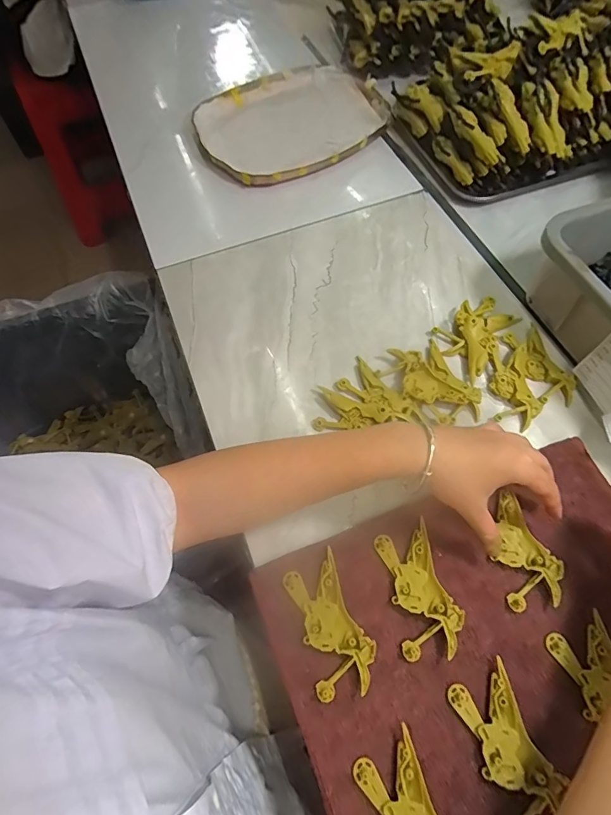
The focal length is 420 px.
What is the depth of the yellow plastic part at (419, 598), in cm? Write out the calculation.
Edge pixels: (420, 521), (455, 655)
Actual span ≈ 11.7 cm
Span in pixels = √((455 - 420)² + (655 - 521)²) = 138 px
Depth = focal length × actual span / span in pixels = 420 × 11.7 / 138 = 35.6 cm
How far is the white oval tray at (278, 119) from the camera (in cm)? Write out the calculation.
Edge pixels: (205, 154), (378, 92)
Actual span ≈ 28.4 cm
Span in pixels = √((378 - 205)² + (154 - 92)²) = 184 px
Depth = focal length × actual span / span in pixels = 420 × 28.4 / 184 = 64.8 cm
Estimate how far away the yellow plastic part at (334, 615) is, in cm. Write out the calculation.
Edge pixels: (326, 549), (368, 690)
Actual span ≈ 12.1 cm
Span in pixels = √((368 - 326)² + (690 - 549)²) = 147 px
Depth = focal length × actual span / span in pixels = 420 × 12.1 / 147 = 34.6 cm
